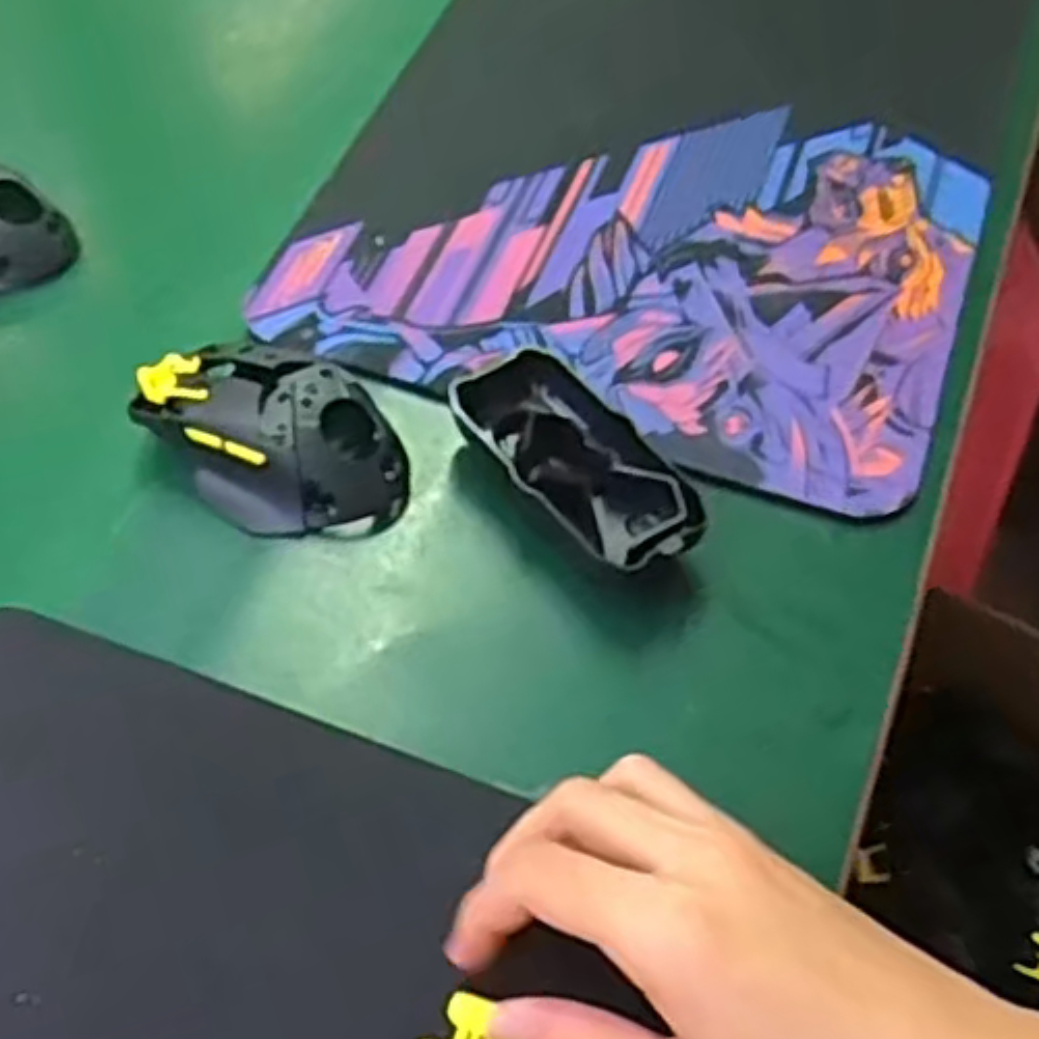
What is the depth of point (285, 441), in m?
0.452
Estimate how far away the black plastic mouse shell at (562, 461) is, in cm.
46.6
